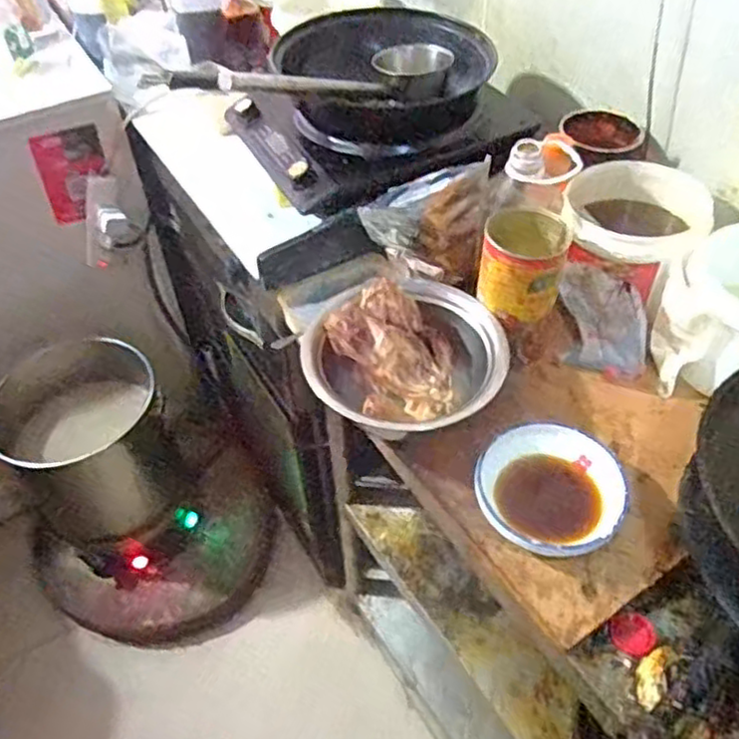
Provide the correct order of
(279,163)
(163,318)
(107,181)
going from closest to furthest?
1. (279,163)
2. (107,181)
3. (163,318)

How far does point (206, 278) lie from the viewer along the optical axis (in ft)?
4.73

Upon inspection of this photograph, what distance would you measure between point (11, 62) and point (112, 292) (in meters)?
0.46

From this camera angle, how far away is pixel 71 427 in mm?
1460

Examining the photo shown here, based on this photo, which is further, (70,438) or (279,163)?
(70,438)

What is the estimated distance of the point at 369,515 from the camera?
4.094 ft

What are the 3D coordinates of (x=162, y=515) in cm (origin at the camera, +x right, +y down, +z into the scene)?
(-46.0, 32.5, 157.6)

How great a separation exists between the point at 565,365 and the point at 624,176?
0.28 m

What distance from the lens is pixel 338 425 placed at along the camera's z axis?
3.651ft

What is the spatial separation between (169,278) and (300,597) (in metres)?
0.77

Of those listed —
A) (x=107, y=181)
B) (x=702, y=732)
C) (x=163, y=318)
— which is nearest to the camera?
(x=702, y=732)

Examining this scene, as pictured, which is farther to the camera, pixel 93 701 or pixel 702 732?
pixel 93 701

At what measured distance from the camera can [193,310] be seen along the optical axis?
148.5 cm

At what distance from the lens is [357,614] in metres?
1.53

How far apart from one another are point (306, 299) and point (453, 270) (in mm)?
215

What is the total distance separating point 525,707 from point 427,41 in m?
1.00

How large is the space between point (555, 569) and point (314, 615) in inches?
38.04

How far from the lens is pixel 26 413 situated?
4.719ft

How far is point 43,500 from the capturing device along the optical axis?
1.57 m

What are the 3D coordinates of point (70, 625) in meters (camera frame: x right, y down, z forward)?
(-0.646, 0.554, 1.529)

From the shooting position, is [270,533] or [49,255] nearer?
[49,255]

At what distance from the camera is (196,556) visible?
1.59 metres

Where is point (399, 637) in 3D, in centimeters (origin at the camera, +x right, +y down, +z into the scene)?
(6.3, 55.8, 147.0)
